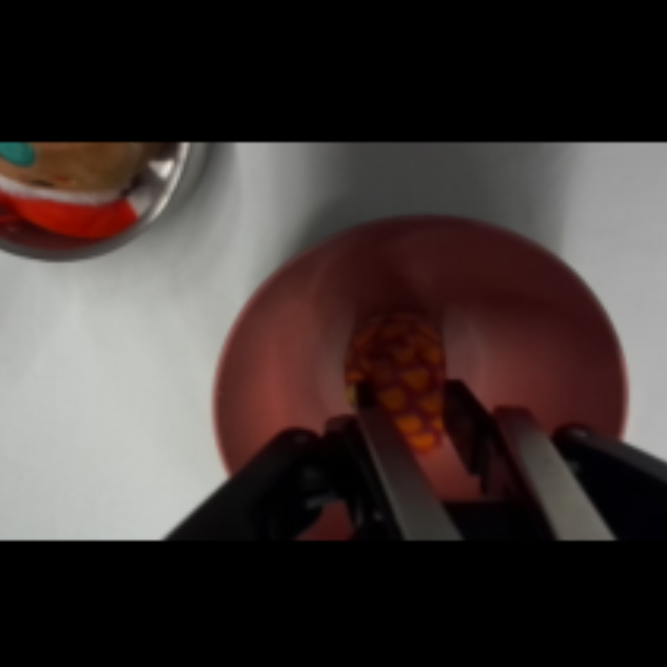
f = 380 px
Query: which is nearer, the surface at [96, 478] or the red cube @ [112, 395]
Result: I can't find the red cube in this picture.
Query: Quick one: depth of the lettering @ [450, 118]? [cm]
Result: I can't see the lettering here.
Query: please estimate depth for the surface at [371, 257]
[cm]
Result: 17.9 centimeters.
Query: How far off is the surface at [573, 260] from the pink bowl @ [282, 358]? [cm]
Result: 15.9 centimeters.
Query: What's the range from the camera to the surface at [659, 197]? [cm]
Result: 18.8 centimeters.
